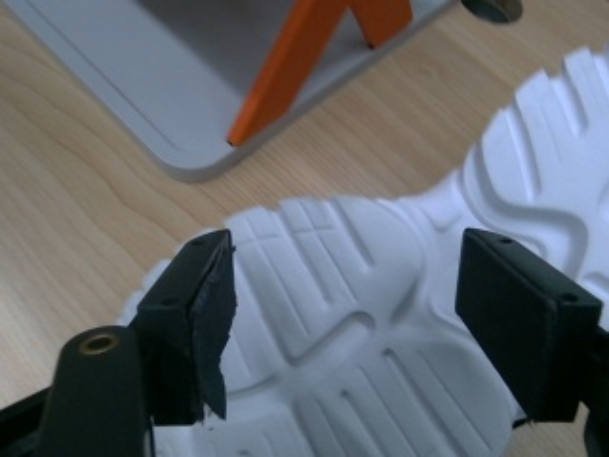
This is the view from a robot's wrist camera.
I want to know how far the spot at (98, 166) is from the camera. Use millimetres.

About 207 millimeters

Between the spot at (571, 406) and the spot at (98, 166), what's the distance? Use millimetres.

About 211 millimeters

Estimate the camera's range to the spot at (42, 25). Use millimetres.

About 227 millimeters

